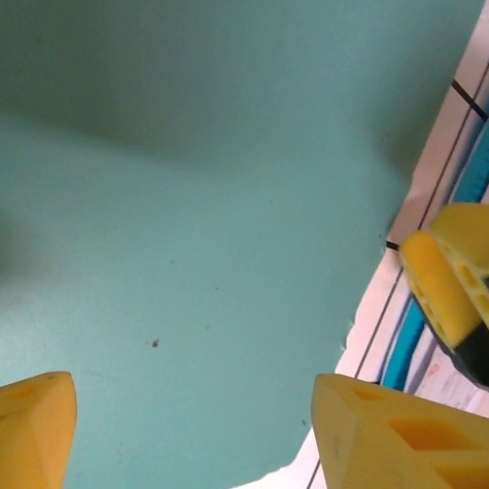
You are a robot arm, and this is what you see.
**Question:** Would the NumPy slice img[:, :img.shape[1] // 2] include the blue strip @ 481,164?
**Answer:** No.

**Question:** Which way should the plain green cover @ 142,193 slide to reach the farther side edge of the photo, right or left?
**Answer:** Right.

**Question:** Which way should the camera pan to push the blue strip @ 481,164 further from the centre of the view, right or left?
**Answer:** Left.

